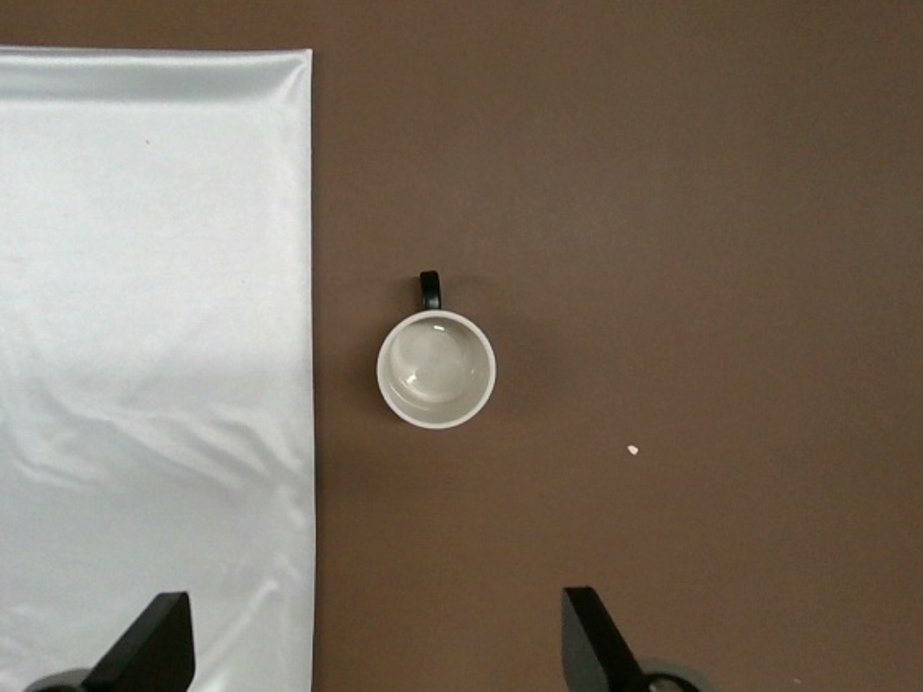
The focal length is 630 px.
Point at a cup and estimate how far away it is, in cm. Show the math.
Pixel: (437, 360)
Edges: (391, 330), (492, 386)
Size in pixels = sqrt((492 - 391)**2 + (386 - 330)**2) = 115 px
Physical size ~ 10.4 cm
Depth = focal length * physical size / size in pixels = 630 * 10.4 / 115 = 57.0 cm
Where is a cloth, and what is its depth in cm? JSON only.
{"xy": [108, 450], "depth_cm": 59.9}
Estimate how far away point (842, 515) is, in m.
0.59
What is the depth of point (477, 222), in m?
0.57
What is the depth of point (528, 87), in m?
0.55
